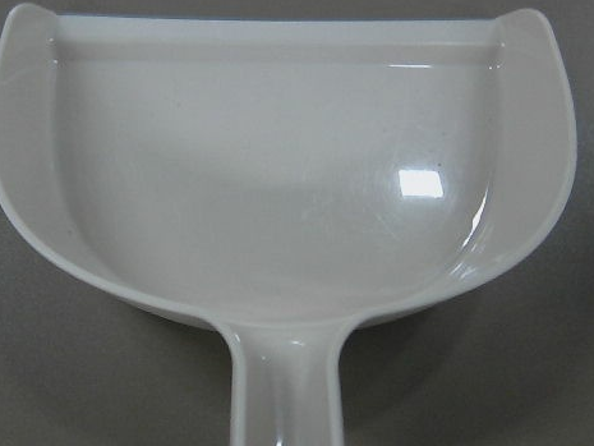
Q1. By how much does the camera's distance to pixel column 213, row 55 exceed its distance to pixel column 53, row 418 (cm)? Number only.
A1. 5.5

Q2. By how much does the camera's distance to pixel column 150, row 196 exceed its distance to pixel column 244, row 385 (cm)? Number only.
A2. 7.9

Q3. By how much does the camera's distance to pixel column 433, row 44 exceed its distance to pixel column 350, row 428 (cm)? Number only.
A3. 5.5

